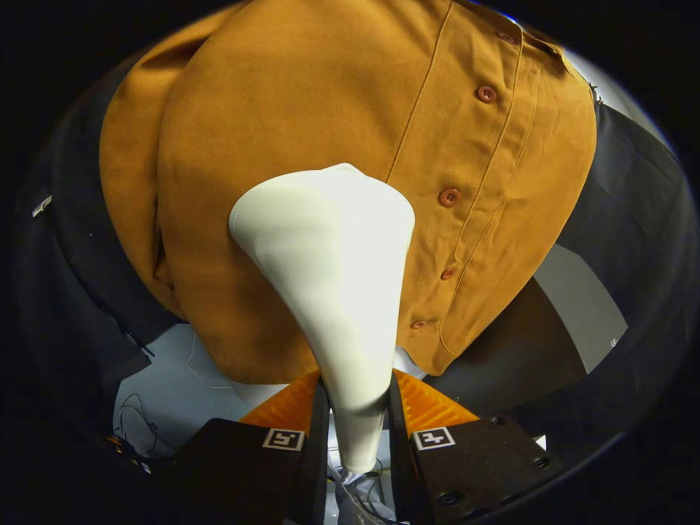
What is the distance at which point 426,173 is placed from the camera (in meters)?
0.128

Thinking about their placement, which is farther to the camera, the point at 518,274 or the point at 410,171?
the point at 518,274

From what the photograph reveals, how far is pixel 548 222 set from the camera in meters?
0.169

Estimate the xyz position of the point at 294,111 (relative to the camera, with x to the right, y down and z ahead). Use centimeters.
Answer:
(-2.7, -8.3, 9.0)

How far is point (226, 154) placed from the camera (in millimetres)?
96

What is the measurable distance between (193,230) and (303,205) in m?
0.070

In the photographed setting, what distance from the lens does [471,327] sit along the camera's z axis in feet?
0.827

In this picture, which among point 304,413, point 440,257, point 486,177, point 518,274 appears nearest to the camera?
point 304,413

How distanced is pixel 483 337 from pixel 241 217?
1.089ft

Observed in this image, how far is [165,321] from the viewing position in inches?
34.88

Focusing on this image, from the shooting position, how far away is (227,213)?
11.7 centimetres

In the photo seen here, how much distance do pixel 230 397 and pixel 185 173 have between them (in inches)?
43.76

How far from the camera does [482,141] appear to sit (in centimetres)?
11.6

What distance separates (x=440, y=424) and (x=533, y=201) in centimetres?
20.0

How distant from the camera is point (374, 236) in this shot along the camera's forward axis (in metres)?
0.122

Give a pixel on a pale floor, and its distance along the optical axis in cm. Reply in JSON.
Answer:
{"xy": [179, 394], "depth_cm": 70.7}

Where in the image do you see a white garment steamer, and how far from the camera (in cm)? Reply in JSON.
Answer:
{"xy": [332, 270], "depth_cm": 11.3}

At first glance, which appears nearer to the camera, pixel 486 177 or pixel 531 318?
pixel 486 177

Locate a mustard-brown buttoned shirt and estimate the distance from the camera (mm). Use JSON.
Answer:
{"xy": [325, 109], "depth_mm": 93}

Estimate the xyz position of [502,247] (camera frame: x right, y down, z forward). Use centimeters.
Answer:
(13.4, -1.7, 18.0)

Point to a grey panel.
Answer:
(577, 306)
